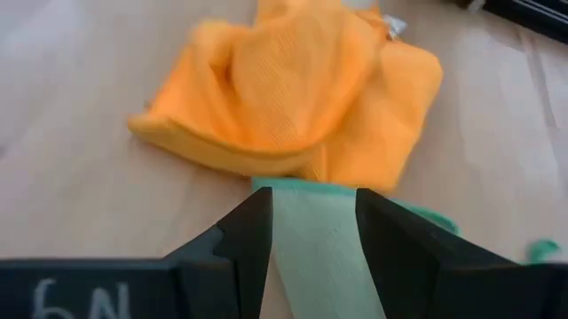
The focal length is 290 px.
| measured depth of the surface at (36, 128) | 15.6 centimetres |
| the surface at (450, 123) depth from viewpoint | 24.7 centimetres |
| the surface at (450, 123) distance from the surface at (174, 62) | 22.9 centimetres |
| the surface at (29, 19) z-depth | 18.6 centimetres |
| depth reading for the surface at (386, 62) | 21.8 centimetres |
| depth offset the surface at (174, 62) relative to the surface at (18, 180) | 5.8 centimetres |
